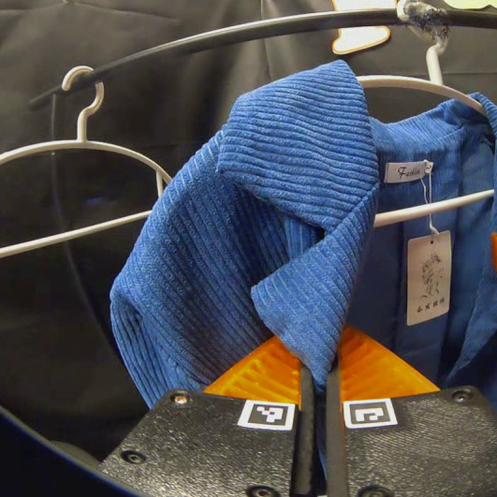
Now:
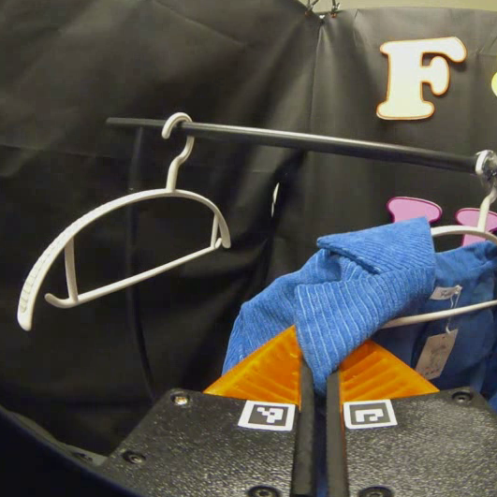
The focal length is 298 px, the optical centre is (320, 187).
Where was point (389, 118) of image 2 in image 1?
[346, 52]
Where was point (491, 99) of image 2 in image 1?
[446, 11]
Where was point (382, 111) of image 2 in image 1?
[337, 47]
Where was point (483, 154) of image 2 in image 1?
[406, 0]
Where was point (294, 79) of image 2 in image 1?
[242, 44]
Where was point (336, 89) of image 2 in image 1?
[287, 43]
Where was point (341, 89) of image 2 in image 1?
[292, 41]
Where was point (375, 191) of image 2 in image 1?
hidden
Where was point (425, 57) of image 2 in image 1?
out of view
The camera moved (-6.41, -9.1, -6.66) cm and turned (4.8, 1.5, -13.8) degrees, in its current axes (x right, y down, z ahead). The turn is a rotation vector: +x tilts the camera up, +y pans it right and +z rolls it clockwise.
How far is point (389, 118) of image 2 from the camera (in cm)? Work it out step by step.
Same point in image 1: (346, 52)
Lens distortion: too large to triangulate
Depth ≈ 85.6 cm
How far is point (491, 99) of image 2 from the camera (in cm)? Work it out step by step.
Same point in image 1: (446, 11)
Lens distortion: too large to triangulate
Depth ≈ 69.8 cm
